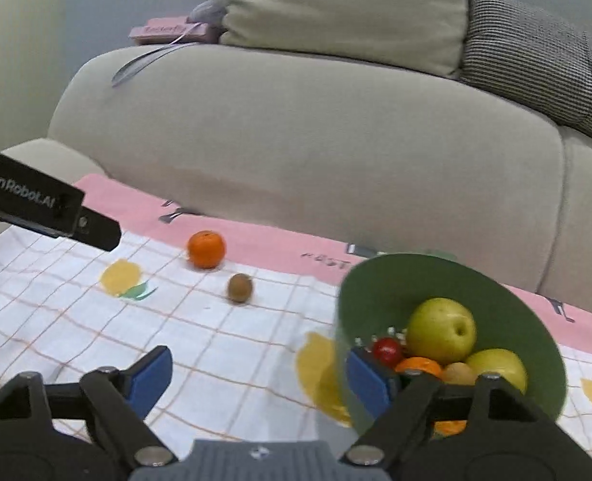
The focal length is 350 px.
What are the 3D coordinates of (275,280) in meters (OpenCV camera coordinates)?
(-0.022, 0.044, 0.400)

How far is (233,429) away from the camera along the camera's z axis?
23.2 centimetres

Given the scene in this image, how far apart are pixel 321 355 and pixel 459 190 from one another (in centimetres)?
31.8

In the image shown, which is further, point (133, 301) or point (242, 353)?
point (133, 301)

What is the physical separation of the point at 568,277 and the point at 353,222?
36.2 centimetres

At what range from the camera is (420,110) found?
18.86 inches

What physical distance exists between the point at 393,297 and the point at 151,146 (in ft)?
1.524

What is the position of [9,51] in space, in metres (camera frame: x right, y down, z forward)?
(-1.332, -0.957, 1.136)

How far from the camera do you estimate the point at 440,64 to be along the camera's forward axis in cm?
50.7

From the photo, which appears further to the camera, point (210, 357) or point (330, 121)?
point (330, 121)

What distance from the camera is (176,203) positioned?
569 mm

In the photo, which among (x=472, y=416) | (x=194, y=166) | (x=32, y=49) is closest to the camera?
(x=472, y=416)

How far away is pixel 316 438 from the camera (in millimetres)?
236

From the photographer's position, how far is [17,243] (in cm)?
40.3

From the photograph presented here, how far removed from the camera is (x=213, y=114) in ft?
1.759

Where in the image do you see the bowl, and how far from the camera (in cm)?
(520, 318), 27.7 cm

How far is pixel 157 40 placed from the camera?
2.048 feet

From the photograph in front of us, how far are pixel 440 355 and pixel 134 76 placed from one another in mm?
644
